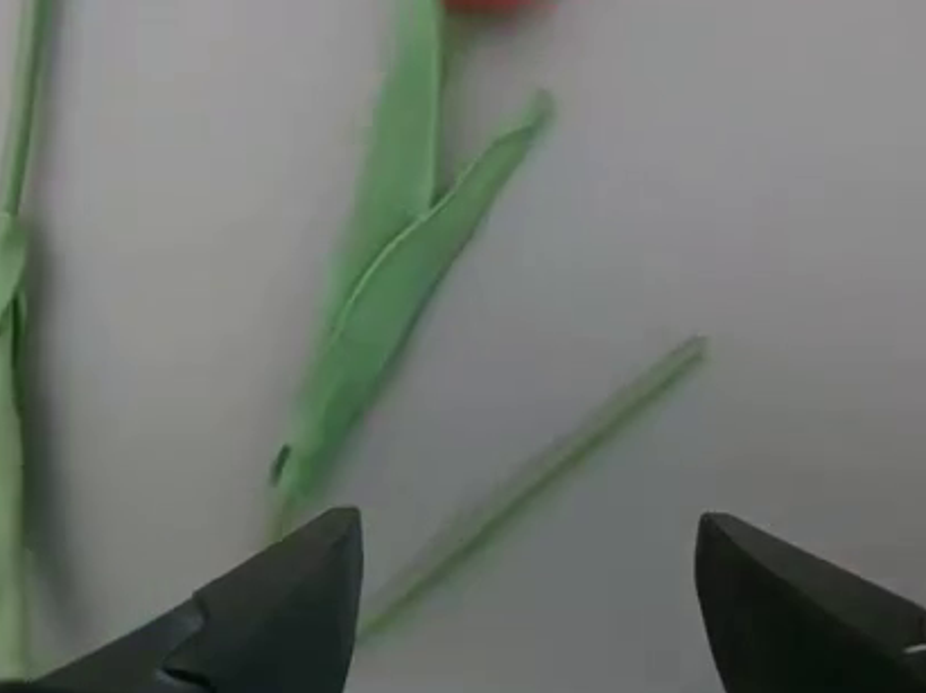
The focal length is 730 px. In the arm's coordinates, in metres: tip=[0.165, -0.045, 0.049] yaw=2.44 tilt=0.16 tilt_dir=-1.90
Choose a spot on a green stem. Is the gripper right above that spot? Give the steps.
Green stem: at (19, 102)
Going straight down, the gripper lands at: (528, 440)
Error right in the image ~ -0.111 m
Error up in the image ~ 0.072 m
Image right, in the arm's axes = (cos(yaw), sin(yaw)) = (cos(2.44), sin(2.44)) = (-0.764, 0.645)
Image up, in the arm's axes = (-sin(yaw), cos(yaw)) = (-0.645, -0.764)
Move = error right * image right + error up * image up = -0.111 * (-0.764, 0.645) + 0.072 * (-0.645, -0.764) = (0.038, -0.127) m
New position = tip + move = (0.165, -0.045) + (0.038, -0.127) = (0.203, -0.172) m
Length of the move = sqrt(0.038**2 + (-0.127)**2) = 0.133 m
Lined up (within 0.02 m)? 0.133 >= 0.02, so no
